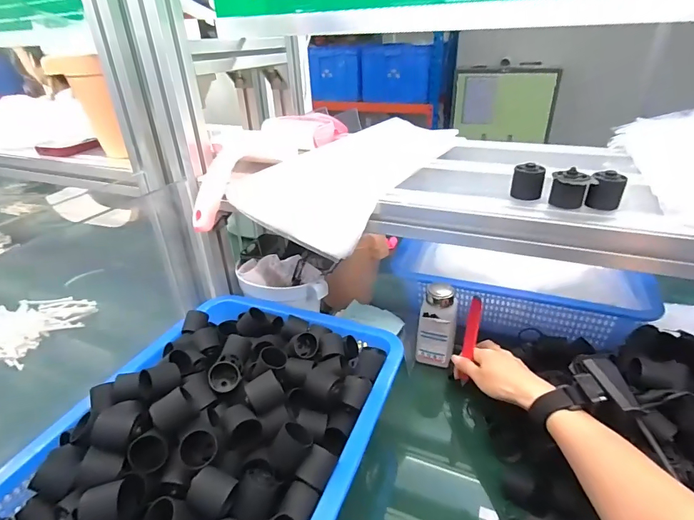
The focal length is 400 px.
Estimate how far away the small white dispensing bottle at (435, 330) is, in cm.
61.4
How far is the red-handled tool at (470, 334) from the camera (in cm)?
53.0
